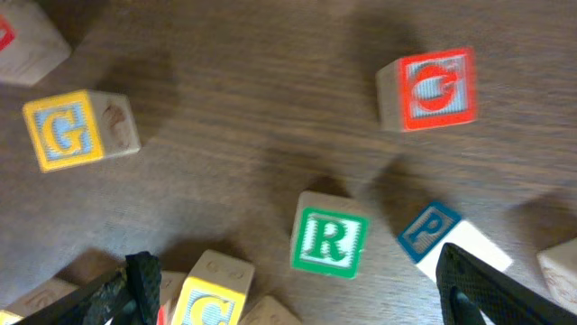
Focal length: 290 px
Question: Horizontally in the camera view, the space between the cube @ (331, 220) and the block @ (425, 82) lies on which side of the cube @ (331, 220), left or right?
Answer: right

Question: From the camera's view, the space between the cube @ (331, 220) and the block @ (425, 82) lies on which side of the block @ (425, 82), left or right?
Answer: left

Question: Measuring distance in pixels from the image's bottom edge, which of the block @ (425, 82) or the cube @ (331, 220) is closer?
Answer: the cube

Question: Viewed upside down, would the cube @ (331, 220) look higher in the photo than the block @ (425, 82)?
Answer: yes

